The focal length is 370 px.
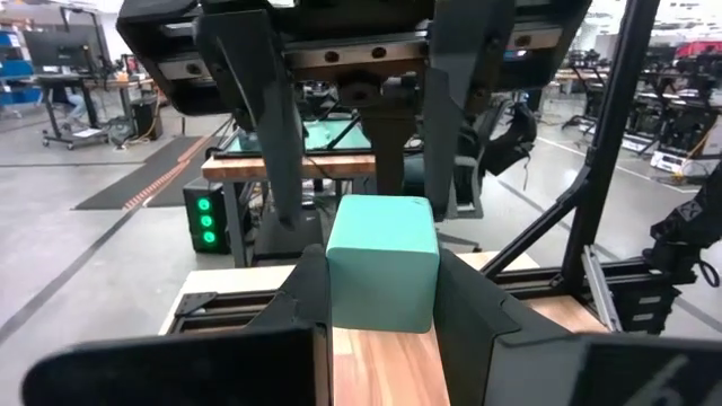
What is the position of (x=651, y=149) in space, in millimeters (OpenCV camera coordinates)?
(3425, -676, 4296)

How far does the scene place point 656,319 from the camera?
762mm

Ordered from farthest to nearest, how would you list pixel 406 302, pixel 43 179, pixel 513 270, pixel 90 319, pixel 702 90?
1. pixel 43 179
2. pixel 702 90
3. pixel 90 319
4. pixel 513 270
5. pixel 406 302

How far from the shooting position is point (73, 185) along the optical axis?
3939 mm

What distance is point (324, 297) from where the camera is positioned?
0.252 ft

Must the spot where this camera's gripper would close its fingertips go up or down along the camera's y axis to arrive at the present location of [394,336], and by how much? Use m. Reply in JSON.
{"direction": "down", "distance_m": 0.200}

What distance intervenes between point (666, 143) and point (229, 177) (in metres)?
4.723

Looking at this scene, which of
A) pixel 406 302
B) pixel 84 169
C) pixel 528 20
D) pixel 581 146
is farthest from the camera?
pixel 581 146

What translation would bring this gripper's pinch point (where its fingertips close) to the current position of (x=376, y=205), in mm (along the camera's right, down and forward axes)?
(-6, -19, 6)

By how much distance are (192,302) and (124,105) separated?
250.74 inches

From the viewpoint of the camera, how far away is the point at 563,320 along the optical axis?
2.139 ft

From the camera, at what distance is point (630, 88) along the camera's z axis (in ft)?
1.864

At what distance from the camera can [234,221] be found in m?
1.758

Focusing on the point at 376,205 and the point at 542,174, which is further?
the point at 542,174

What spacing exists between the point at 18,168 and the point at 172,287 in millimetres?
3887

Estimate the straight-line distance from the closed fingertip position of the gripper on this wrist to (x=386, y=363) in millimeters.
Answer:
502

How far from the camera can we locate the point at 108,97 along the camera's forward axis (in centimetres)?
599.4

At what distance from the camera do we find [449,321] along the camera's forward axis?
0.300 ft

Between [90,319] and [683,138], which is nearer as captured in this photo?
[90,319]

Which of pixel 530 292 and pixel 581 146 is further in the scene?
pixel 581 146

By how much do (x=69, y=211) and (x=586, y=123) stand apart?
6.200m

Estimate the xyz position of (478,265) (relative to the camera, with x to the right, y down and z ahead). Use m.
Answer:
(0.249, 0.128, 0.788)

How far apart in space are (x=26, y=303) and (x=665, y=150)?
580.7 centimetres

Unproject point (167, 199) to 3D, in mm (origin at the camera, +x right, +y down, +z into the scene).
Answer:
(-1940, -72, 3600)

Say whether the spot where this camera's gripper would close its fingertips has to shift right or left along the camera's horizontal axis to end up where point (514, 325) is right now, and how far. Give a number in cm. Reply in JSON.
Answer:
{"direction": "right", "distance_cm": 1.7}

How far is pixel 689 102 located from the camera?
3.786m

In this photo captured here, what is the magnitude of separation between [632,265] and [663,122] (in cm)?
442.2
